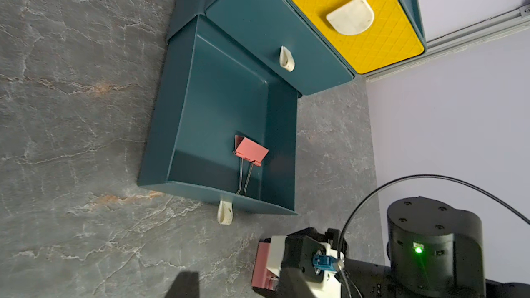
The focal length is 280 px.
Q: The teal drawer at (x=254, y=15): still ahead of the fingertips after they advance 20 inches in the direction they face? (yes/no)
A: no
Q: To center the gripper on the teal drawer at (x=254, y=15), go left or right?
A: right
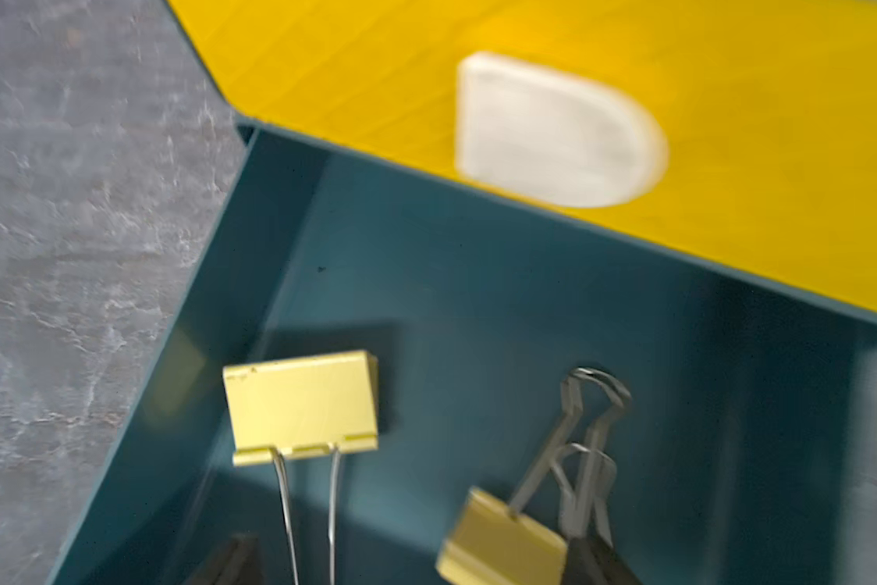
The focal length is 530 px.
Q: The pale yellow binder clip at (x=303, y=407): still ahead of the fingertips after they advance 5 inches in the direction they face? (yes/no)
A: no
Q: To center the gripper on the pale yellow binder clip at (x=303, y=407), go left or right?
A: left
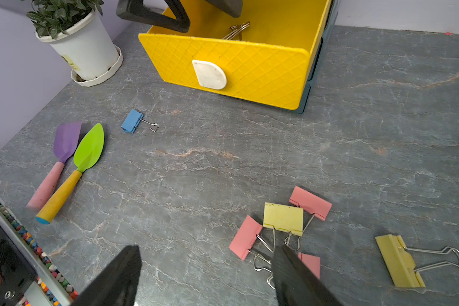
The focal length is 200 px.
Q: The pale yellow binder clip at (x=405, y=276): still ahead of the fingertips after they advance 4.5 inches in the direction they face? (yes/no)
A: no
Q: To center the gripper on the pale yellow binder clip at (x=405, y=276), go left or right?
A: right
